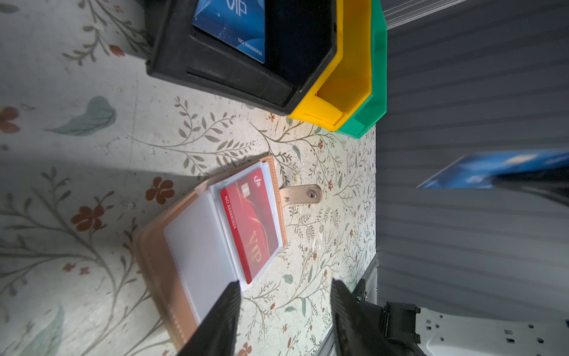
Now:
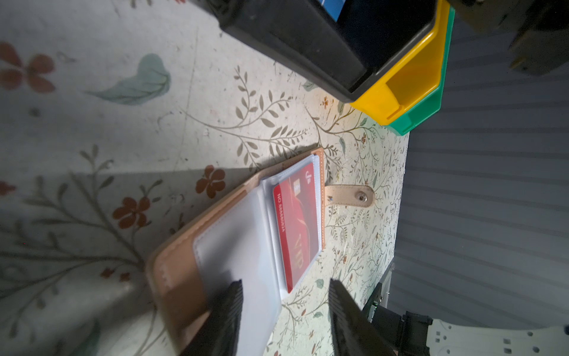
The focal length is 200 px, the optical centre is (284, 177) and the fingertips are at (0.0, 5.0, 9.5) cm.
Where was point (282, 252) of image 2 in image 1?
[236, 248]
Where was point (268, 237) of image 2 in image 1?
[222, 234]
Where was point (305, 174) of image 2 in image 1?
[254, 179]
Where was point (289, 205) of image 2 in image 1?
[239, 205]
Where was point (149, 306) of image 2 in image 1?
[108, 296]
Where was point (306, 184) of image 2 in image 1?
[256, 187]
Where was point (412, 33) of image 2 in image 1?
[321, 58]
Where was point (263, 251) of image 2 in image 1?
[218, 247]
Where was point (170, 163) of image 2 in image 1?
[120, 177]
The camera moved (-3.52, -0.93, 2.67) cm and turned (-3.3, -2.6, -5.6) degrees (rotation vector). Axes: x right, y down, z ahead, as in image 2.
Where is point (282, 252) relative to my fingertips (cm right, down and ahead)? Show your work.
Match in image 1: (236, 248)
Lens distortion: small
With the camera's turn undone = (236, 248) rotated by (3.3, 2.6, 5.6) degrees = (240, 230)
Disparity in x = 240 − 282 = -42 px
Pixels from centre = 240 − 284 = -44 px
Depth = (focal length × move right − pixels from centre × move ahead) ÷ disparity = (200 × (-3.52) − (-44) × 2.67) ÷ (-42) = (-704 − (-117.48)) ÷ (-42) = -586.52 ÷ (-42) = 14.0 cm
Right of the camera ≈ -0.1 cm
Down from the camera ≈ 4.9 cm
Offset = (right, down, depth) − fingertips = (-0.1, 4.9, 14.0) − (0.0, 5.0, 9.5) = (-0.1, -0.1, 4.5) cm
Would closing now pinch that exact spot? no
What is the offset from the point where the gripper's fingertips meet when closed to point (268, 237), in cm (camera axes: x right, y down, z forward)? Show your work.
Match in image 1: (222, 234)
Lens distortion: small
With the camera's turn undone = (222, 234) rotated by (3.3, 2.6, 5.6) degrees = (228, 215)
Disparity in x = 228 − 268 = -40 px
Pixels from centre = 228 − 284 = -56 px
Depth = (focal length × move right − pixels from centre × move ahead) ÷ disparity = (200 × (-3.52) − (-56) × 2.67) ÷ (-40) = (-704 − (-149.52)) ÷ (-40) = -554.48 ÷ (-40) = 13.9 cm
Right of the camera ≈ -1.1 cm
Down from the camera ≈ 3.8 cm
Offset = (right, down, depth) − fingertips = (-1.1, 3.8, 13.9) − (0.0, 5.0, 9.5) = (-1.1, -1.2, 4.4) cm
Would closing now pinch that exact spot? no
